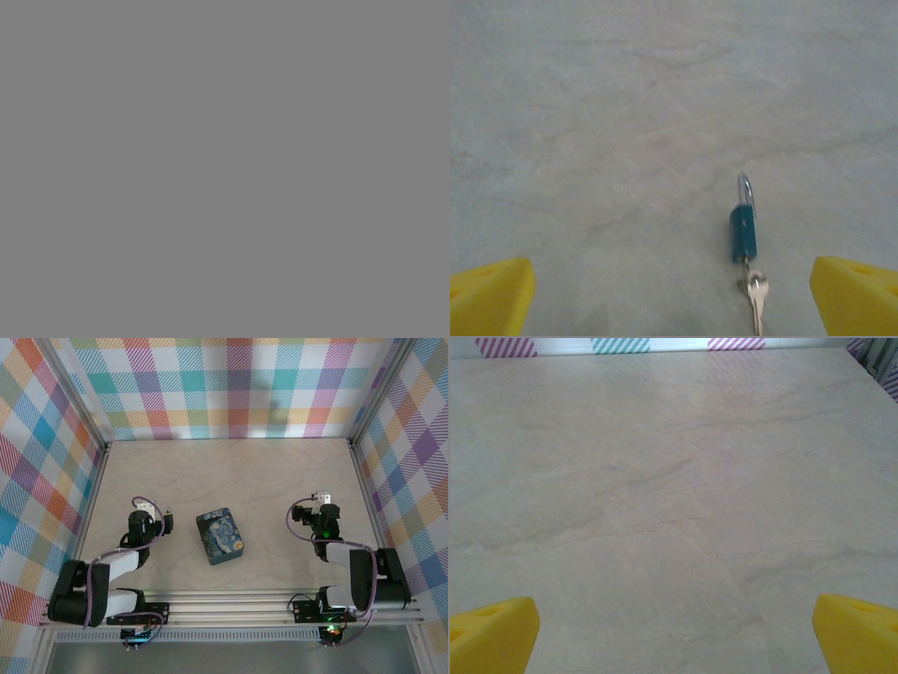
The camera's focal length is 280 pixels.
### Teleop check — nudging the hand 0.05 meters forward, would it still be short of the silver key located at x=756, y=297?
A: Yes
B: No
B

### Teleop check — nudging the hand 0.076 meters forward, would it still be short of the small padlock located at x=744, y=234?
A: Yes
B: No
B

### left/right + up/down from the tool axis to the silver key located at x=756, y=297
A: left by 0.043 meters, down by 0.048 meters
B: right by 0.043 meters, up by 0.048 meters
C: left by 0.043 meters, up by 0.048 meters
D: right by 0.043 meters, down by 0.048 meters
D

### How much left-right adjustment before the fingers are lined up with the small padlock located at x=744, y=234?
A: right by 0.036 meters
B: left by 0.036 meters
A

